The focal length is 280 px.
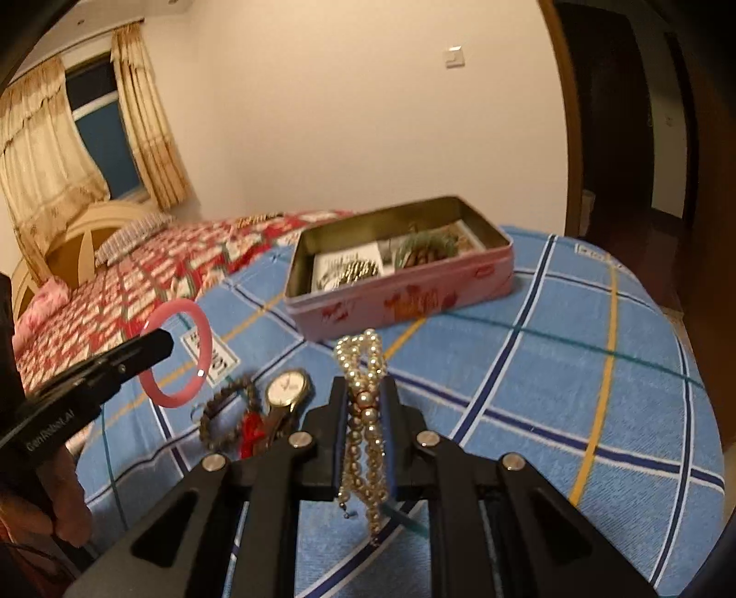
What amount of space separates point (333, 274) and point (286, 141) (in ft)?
5.365

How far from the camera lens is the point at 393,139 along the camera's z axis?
3.848 feet

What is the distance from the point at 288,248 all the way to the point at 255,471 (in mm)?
362

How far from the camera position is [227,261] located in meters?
0.456

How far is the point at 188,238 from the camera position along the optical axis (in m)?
0.856

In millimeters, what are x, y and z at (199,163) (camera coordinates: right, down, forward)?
(-1302, -1227, 1780)

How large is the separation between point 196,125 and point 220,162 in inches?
15.97

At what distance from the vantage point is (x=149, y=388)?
0.142 meters

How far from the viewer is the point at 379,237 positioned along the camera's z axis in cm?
34.7

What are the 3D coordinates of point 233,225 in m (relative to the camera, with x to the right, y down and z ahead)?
(-0.370, -0.259, 0.740)

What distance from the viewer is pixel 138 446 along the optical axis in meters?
0.166

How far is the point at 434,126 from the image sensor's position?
1.022 m

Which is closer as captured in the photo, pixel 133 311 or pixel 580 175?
pixel 133 311

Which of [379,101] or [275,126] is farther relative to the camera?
[275,126]

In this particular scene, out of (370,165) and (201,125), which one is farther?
(201,125)

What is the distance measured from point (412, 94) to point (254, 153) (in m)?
1.260

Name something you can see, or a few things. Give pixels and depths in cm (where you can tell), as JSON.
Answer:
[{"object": "blue plaid tablecloth", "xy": [552, 368], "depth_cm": 15.4}, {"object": "pearl necklace", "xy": [364, 414]}, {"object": "red tassel", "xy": [252, 430], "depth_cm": 15.9}]

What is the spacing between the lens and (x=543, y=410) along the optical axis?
0.135 meters
